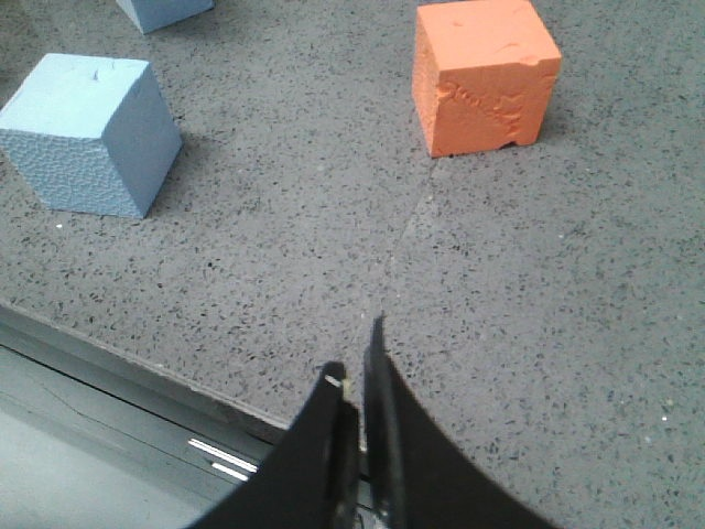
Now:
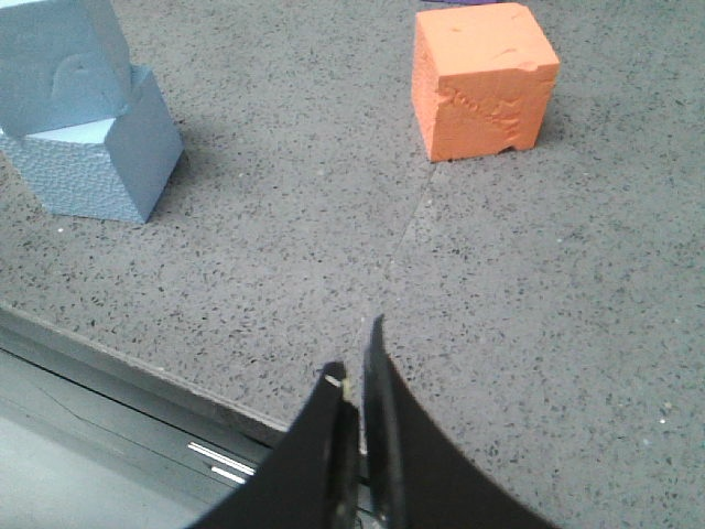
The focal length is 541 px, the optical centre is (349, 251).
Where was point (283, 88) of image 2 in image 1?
[283, 83]
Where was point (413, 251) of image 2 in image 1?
[414, 248]
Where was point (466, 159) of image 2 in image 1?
[467, 154]
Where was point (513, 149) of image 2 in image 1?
[515, 144]
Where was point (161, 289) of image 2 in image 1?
[160, 285]
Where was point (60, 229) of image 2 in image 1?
[58, 225]
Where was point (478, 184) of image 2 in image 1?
[479, 180]
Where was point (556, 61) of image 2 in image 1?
[558, 55]
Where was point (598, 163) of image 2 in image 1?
[601, 159]
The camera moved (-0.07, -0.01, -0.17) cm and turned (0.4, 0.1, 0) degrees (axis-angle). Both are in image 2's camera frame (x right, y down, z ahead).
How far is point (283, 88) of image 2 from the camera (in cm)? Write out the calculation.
Same point in image 1: (283, 83)
Lens distortion: small
Without the rotation = (283, 83) rotated by (-0.4, -0.1, 0) degrees = (282, 87)
Disparity in x = 282 - 283 = -1 px, too small to triangulate
Depth ≈ 36.9 cm
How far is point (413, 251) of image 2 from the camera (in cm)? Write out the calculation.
Same point in image 1: (414, 248)
Lens distortion: small
Without the rotation = (414, 248) rotated by (-0.4, -0.1, 0) degrees = (413, 252)
Disparity in y = 252 - 251 = 1 px, too small to triangulate
Depth ≈ 28.3 cm
